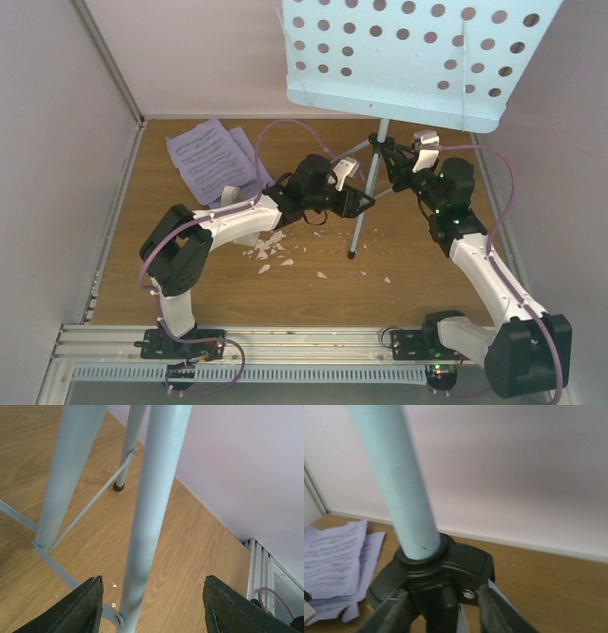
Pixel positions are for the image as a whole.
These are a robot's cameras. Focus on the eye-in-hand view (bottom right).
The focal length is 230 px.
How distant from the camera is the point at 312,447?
69.0 cm

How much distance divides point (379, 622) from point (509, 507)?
47.6 centimetres

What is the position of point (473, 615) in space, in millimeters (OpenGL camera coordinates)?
(31, -170, -399)

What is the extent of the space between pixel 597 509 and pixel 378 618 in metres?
0.474

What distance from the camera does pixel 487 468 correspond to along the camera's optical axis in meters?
0.484

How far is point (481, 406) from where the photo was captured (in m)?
0.418

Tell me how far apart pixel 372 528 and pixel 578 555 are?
0.555 metres

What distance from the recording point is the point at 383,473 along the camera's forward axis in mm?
85

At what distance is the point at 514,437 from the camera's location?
0.426 m

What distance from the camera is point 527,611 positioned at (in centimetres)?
39.4

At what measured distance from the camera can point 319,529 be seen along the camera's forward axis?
2.388 ft

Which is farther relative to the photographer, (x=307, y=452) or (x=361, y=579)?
(x=307, y=452)

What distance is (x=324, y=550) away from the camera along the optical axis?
621 mm

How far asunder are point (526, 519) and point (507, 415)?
222mm

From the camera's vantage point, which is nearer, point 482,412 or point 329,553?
point 482,412

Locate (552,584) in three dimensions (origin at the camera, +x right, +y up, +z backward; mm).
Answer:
(181, -124, -433)

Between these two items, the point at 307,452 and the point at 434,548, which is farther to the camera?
the point at 307,452
